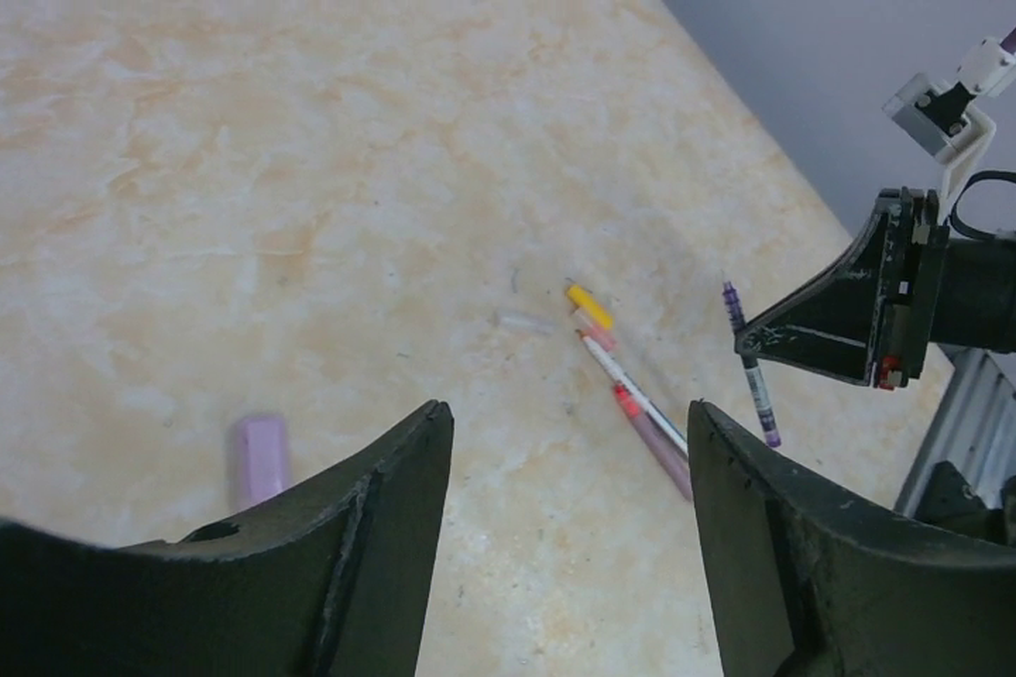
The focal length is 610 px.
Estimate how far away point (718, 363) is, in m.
0.512
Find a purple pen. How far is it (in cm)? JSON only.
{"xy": [759, 395], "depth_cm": 39.2}
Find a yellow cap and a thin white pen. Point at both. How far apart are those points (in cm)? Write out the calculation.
Yellow cap: at (577, 292), depth ≈ 45.7 cm
Thin white pen: at (597, 351), depth ≈ 44.7 cm
Gap across the image ≈ 4.6 cm
Depth gap = 45.7 - 44.7 = 1.0 cm
Total distance = √(gap across the image² + depth gap²) = √(4.6² + 1.0²) = 4.7 cm
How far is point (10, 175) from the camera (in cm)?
31.3
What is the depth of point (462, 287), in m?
0.420
